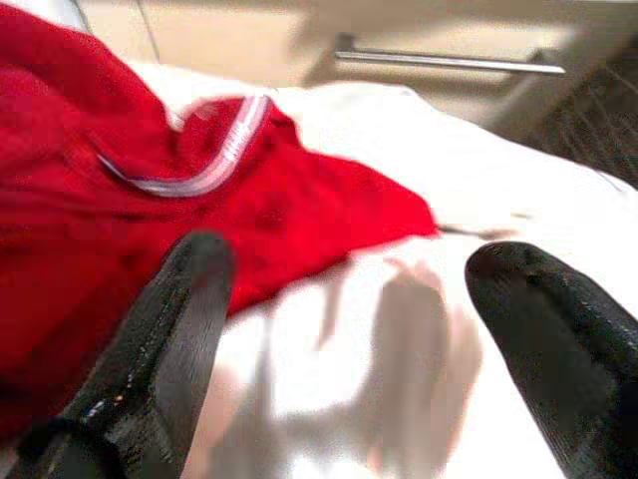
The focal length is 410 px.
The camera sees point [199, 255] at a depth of 3.0 in.
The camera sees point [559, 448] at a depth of 2.9 in.
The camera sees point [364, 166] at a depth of 7.6 in.
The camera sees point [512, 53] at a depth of 12.4 in.
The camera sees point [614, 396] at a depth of 2.4 in.
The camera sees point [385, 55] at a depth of 12.9 in.
